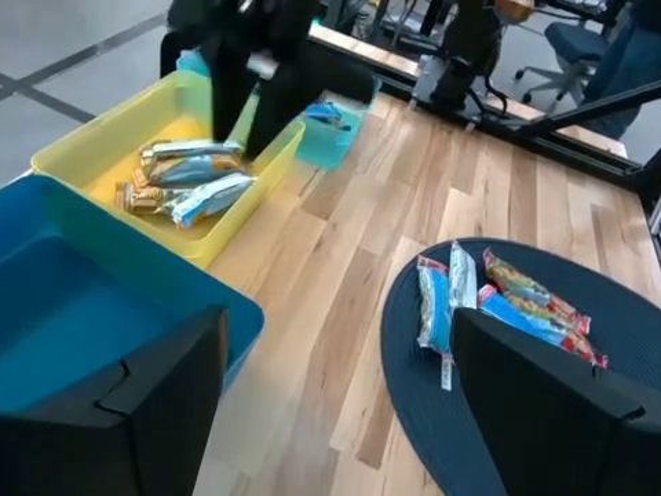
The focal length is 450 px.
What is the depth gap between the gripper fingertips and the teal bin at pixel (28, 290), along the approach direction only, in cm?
25.7 centimetres
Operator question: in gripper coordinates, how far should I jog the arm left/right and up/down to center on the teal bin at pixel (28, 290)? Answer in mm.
Left by 257 millimetres, down by 109 millimetres
